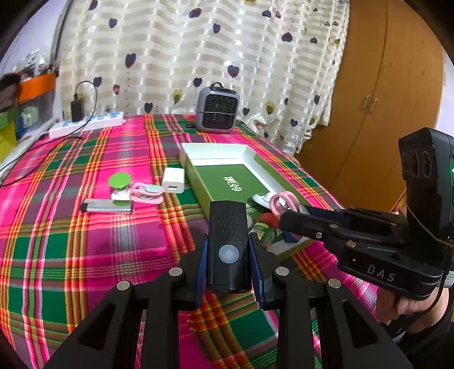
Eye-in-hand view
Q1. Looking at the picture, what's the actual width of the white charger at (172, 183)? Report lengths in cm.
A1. 3.2

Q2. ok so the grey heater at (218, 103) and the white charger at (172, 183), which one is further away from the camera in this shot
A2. grey heater

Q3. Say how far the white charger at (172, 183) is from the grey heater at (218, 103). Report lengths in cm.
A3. 29.5

